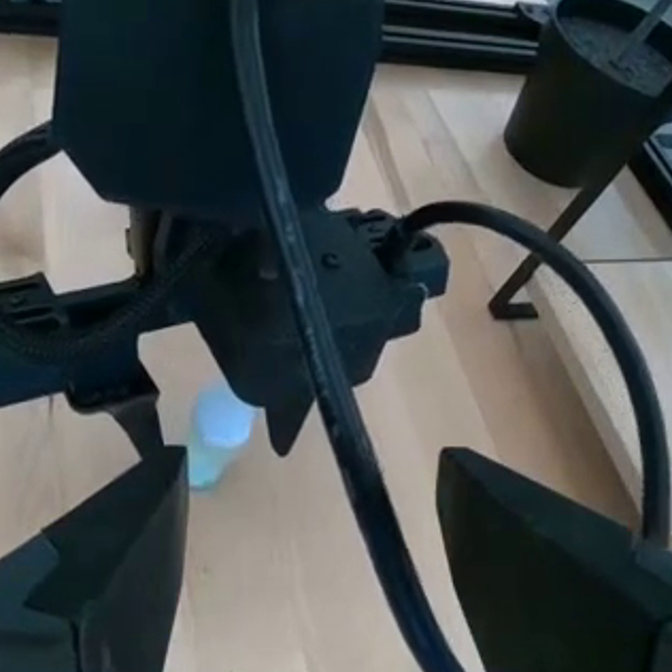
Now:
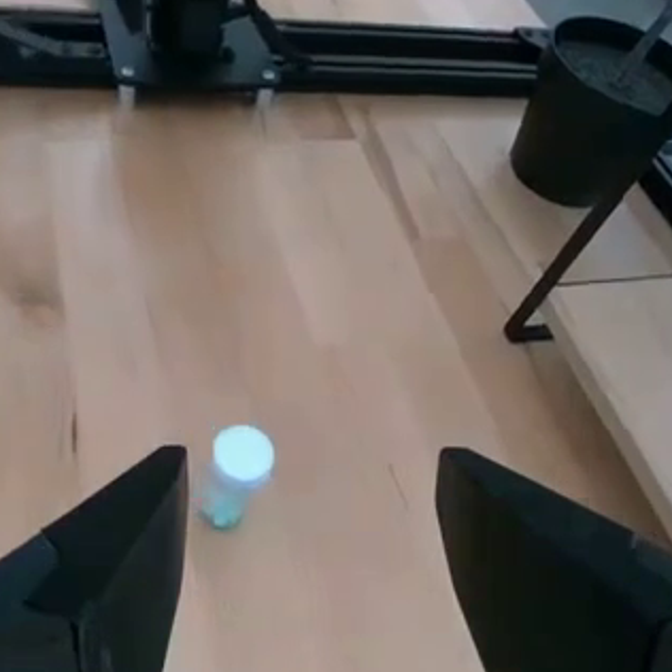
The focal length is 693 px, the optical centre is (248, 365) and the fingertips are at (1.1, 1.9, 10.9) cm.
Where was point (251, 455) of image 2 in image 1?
[232, 420]
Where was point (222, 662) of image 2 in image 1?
[196, 624]
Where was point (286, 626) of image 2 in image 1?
[262, 590]
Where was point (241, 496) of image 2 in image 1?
[220, 457]
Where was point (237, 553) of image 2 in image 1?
[213, 514]
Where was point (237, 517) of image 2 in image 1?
[215, 478]
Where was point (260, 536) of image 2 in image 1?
[239, 499]
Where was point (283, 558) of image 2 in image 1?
[263, 523]
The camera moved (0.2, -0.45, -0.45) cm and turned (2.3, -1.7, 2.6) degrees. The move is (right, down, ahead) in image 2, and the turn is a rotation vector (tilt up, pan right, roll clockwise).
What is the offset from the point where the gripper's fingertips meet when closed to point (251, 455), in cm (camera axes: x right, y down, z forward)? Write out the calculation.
In image 1: (232, 420)
Lens distortion: small
Without the rotation = (232, 420) rotated by (-2.3, 1.7, -2.6) degrees = (256, 448)
Shift in y = 448 - 455 = -7 px, too small to triangulate
Depth: about 29.8 cm
Right of the camera = (x - centre x) * depth / focal length = (251 - 248) * 29.8 / 693 = 0.1 cm
Down from the camera = (y - centre y) * depth / focal length = (455 - 365) * 29.8 / 693 = 3.9 cm
Offset = (right, down, depth) - fingertips = (0.1, 3.9, 29.8) - (1.1, 1.9, 10.9) = (-1.0, 2.0, 18.9) cm
Between the fingers? no
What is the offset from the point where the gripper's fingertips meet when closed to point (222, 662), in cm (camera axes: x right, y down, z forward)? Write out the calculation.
In image 1: (196, 624)
Lens distortion: small
Without the rotation = (196, 624) rotated by (-2.3, 1.7, -2.6) degrees = (229, 657)
Shift in x = 229 - 222 = 7 px, too small to triangulate
Depth: about 30.5 cm
Right of the camera = (x - centre x) * depth / focal length = (222 - 248) * 30.5 / 693 = -1.1 cm
Down from the camera = (y - centre y) * depth / focal length = (662 - 365) * 30.5 / 693 = 13.1 cm
Offset = (right, down, depth) - fingertips = (-1.1, 13.1, 30.5) - (1.1, 1.9, 10.9) = (-2.2, 11.2, 19.6) cm
Between the fingers? no
